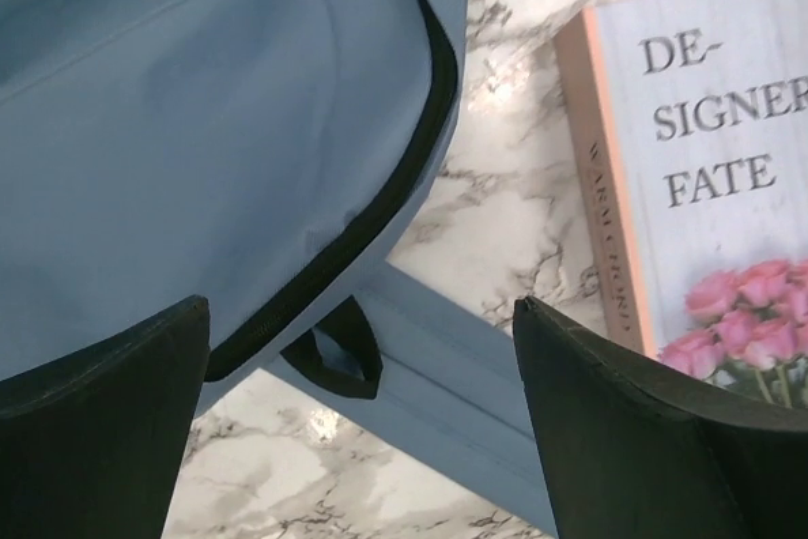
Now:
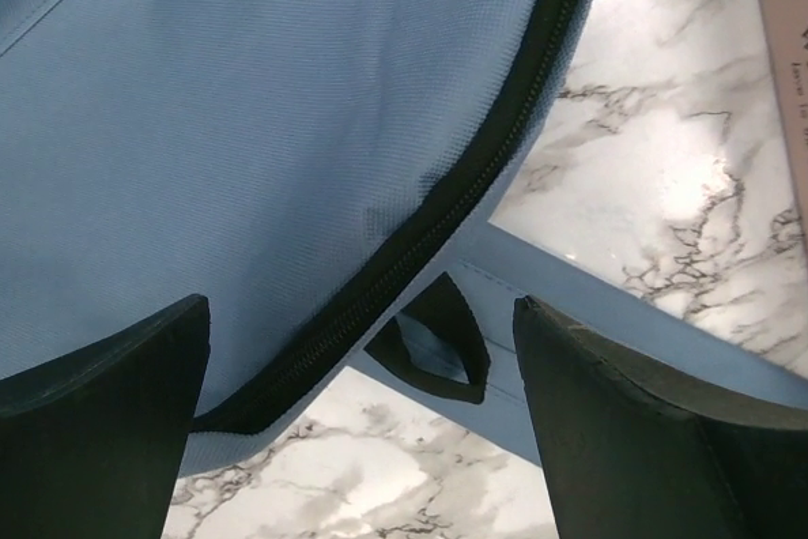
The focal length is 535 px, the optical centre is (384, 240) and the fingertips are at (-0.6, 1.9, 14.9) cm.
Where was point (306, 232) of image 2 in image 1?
[256, 251]
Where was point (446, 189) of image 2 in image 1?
[362, 221]
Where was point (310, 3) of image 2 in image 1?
[271, 93]
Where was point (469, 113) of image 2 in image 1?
[380, 174]
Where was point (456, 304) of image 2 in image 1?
[359, 321]
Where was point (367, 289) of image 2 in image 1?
[301, 286]
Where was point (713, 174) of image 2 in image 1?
[543, 239]
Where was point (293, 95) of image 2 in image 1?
[251, 155]
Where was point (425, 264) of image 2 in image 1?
[341, 271]
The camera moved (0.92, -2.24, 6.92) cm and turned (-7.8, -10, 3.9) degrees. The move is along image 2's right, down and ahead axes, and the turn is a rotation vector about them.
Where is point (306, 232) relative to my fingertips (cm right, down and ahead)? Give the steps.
In image 1: (256, 251)
Lens distortion: small
Corrected for the turn = (256, 251) rotated by (7.8, 10, -3.9) degrees = (350, 184)
Disparity in y = 184 - 232 = -48 px
Pixels from centre = 184 - 240 = -56 px
Depth = (focal length * move down - pixels from centre * move ahead) / disparity = (535 * (-2.24) - (-56) * 6.92) / (-48) = (-1198.4 - (-387.52)) / (-48) = -810.88 / (-48) = 16.9 cm
Right of the camera = (x - centre x) * depth / focal length = (306 - 384) * 16.9 / 535 = -2.5 cm
Down from the camera = (y - centre y) * depth / focal length = (232 - 240) * 16.9 / 535 = -0.3 cm
Offset = (right, down, depth) - fingertips = (-2.5, -0.3, 16.9) - (-0.6, 1.9, 14.9) = (-1.9, -2.2, 2.0) cm
Between the fingers? no
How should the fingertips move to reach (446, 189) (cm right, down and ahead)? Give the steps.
In image 1: (362, 221)
Lens distortion: small
Corrected for the turn = (362, 221) rotated by (7.8, 10, -3.9) degrees = (452, 145)
Disparity in y = 145 - 189 = -44 px
Pixels from centre = 145 - 240 = -95 px
Depth = (focal length * move down - pixels from centre * move ahead) / disparity = (535 * (-2.24) - (-95) * 6.92) / (-44) = (-1198.4 - (-657.4)) / (-44) = -541 / (-44) = 12.3 cm
Right of the camera = (x - centre x) * depth / focal length = (446 - 384) * 12.3 / 535 = 1.4 cm
Down from the camera = (y - centre y) * depth / focal length = (189 - 240) * 12.3 / 535 = -1.2 cm
Offset = (right, down, depth) - fingertips = (1.4, -1.2, 12.3) - (-0.6, 1.9, 14.9) = (2.0, -3.1, -2.6) cm
Between the fingers? no
